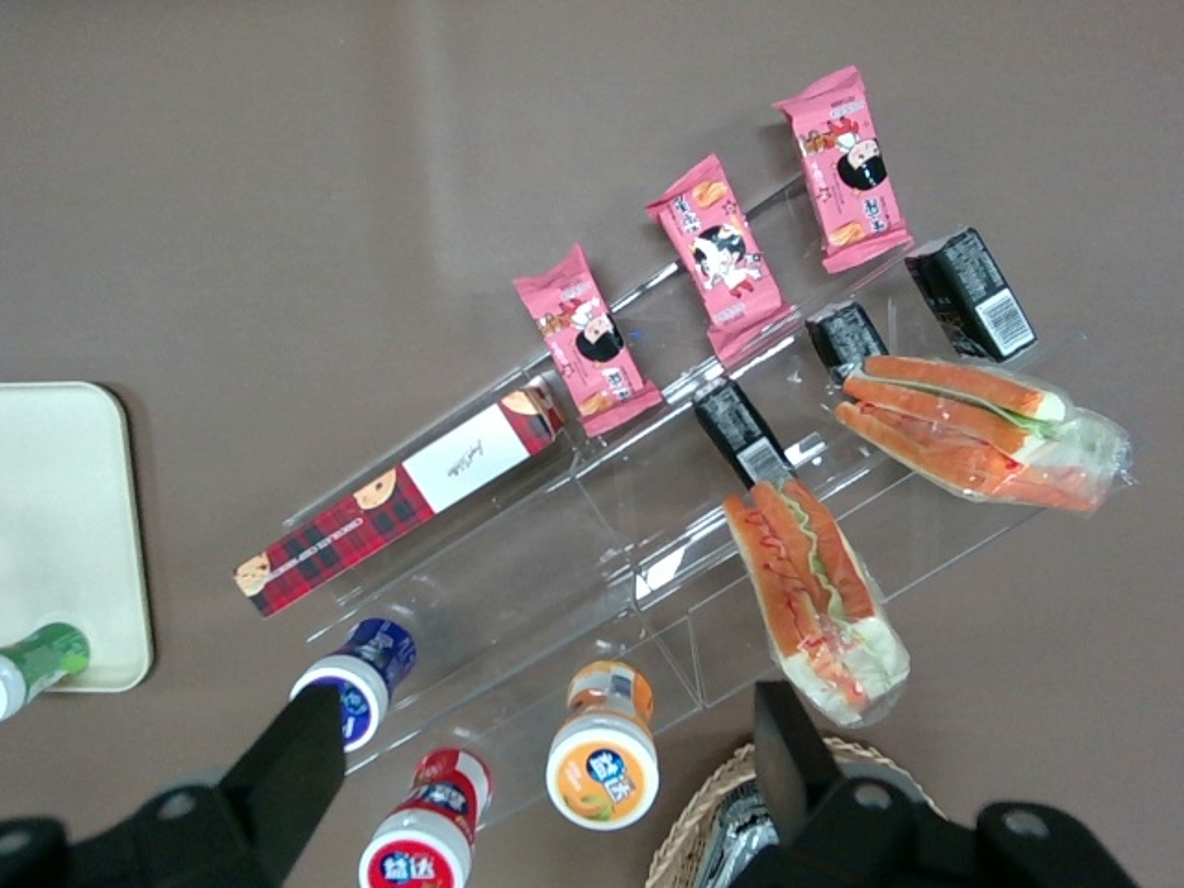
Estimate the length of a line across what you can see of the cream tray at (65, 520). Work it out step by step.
Real size ≈ 26.8 cm
Edges: (76, 382), (76, 690)
Apparent size = 690 - 382 = 308 px
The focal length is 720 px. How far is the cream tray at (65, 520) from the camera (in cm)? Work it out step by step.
Distance = focal length × real size / apparent size = 720 × 26.8 / 308 = 62.6 cm
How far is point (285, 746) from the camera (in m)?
0.114
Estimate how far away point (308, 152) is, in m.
0.546
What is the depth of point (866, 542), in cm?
55.2
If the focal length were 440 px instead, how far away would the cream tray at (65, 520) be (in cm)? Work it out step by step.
Distance = focal length × real size / apparent size = 440 × 26.8 / 308 = 38.3 cm
